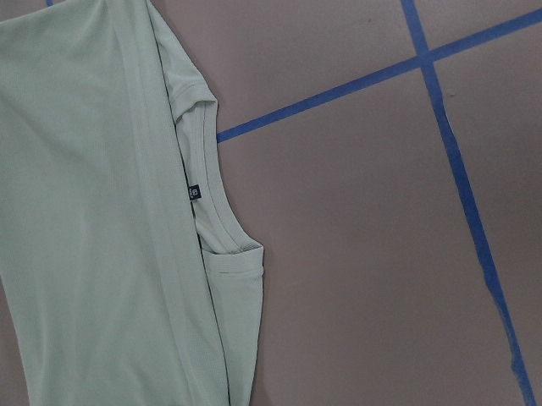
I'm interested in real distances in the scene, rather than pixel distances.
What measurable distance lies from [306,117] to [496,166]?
163mm

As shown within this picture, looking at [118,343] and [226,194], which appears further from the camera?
[118,343]

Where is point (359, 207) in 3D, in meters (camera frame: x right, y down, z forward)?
(0.077, 0.005, 0.344)

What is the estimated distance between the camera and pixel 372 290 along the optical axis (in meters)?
0.338

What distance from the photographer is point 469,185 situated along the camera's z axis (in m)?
0.314

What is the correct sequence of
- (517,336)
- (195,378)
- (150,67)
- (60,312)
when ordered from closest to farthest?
(517,336), (195,378), (150,67), (60,312)

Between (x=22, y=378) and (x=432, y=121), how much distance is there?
0.551 metres

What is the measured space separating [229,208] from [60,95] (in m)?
0.268

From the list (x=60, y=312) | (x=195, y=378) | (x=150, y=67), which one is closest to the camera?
(x=195, y=378)

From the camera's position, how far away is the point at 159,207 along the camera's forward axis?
41.2cm

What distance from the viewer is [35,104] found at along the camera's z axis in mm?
489

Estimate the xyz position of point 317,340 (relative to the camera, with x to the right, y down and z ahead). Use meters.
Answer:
(0.041, 0.125, 0.354)

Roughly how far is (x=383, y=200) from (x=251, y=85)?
0.168 meters

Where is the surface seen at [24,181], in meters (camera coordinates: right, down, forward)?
(-0.309, -0.025, 0.489)

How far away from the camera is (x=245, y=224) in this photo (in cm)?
38.3

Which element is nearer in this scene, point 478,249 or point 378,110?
point 478,249

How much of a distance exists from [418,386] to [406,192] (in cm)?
16.1

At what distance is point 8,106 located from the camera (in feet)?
1.666

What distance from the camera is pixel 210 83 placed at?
402 mm

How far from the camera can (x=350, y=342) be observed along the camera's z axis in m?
0.343

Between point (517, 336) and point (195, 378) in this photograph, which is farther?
point (195, 378)

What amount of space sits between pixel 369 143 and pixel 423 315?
0.152 meters

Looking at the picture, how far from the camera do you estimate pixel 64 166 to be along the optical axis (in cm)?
46.6
